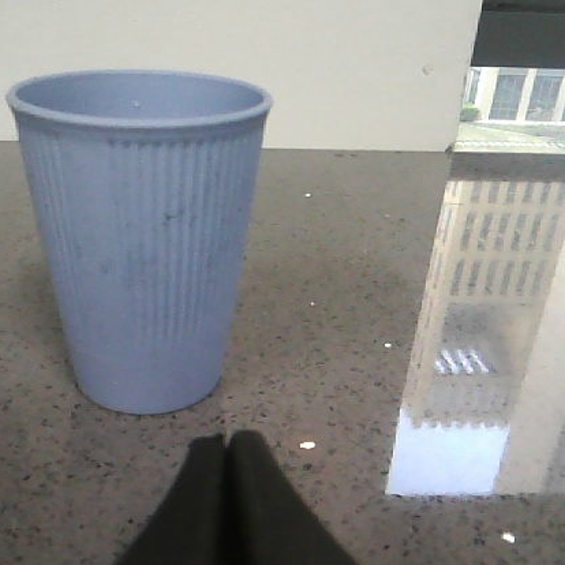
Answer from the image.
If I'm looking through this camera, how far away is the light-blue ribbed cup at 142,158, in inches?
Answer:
7.2
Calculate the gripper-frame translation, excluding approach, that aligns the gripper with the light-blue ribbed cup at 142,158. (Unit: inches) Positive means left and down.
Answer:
[0.9, -1.7]
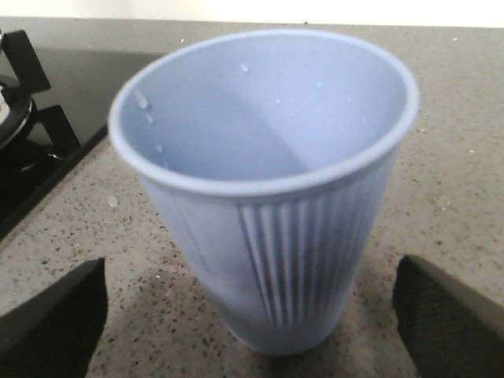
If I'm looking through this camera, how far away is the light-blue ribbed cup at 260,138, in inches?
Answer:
6.1
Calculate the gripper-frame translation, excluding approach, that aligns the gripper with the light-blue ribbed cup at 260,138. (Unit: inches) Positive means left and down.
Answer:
[-0.1, -1.3]
